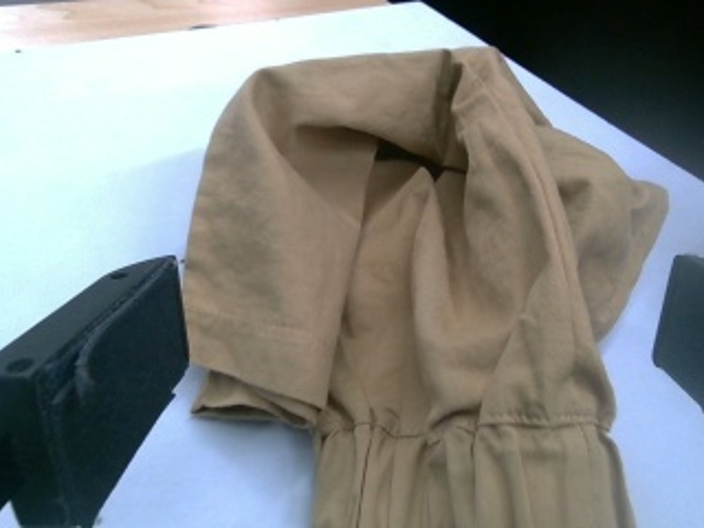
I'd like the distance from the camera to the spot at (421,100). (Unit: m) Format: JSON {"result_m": 0.229}
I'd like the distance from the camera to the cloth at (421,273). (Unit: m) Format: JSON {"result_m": 0.189}
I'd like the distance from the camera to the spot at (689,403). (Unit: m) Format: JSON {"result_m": 0.240}
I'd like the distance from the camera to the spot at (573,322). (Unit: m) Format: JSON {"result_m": 0.135}
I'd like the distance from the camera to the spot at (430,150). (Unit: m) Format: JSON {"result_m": 0.247}
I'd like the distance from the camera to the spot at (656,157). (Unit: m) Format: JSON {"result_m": 0.411}
